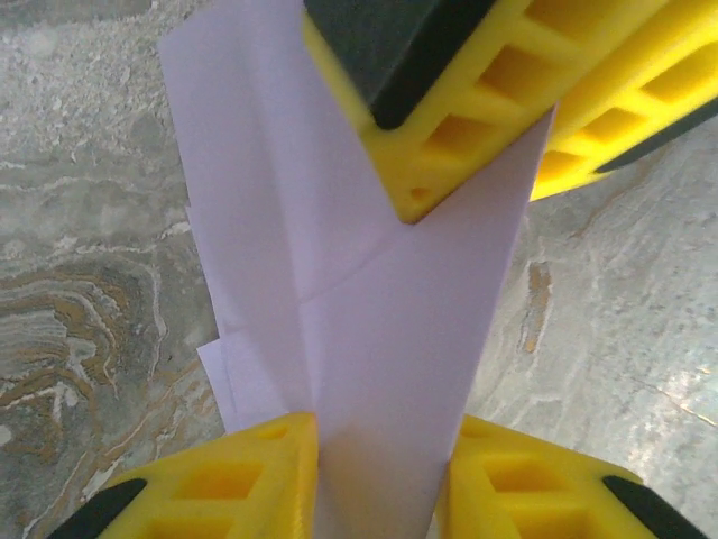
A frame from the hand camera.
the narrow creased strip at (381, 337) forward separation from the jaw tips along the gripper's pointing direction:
0.011 m
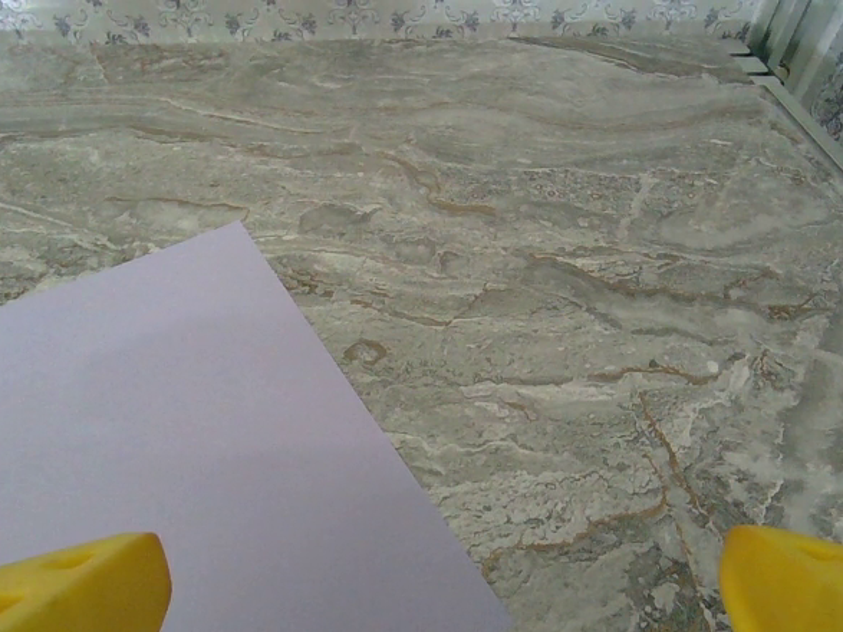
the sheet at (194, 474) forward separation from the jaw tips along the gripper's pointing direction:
0.068 m
